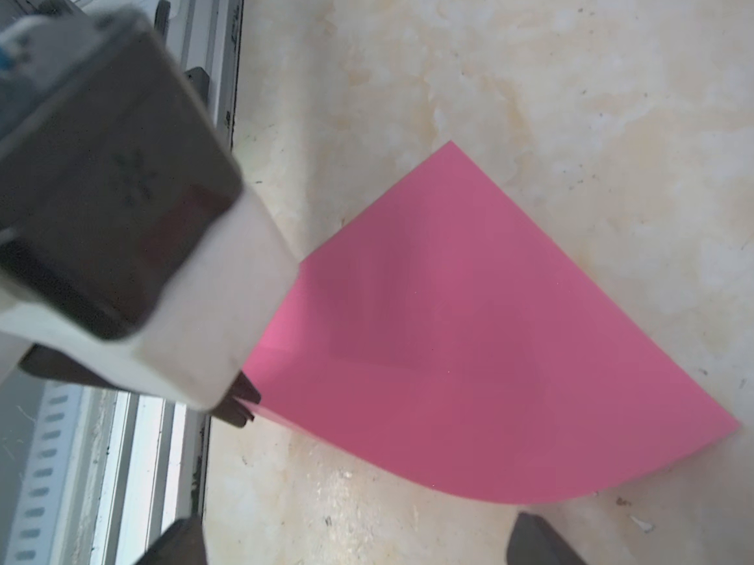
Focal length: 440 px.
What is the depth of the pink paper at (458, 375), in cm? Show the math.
True size ≈ 17.6 cm
Edge pixels: (324, 243), (580, 495)
Size in pixels = √((580 - 324)² + (495 - 243)²) = 359 px
Depth = focal length · true size / size in pixels = 440 · 17.6 / 359 = 21.6 cm
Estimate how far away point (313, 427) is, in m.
0.23
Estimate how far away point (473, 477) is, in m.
0.20
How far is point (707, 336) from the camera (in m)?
0.18
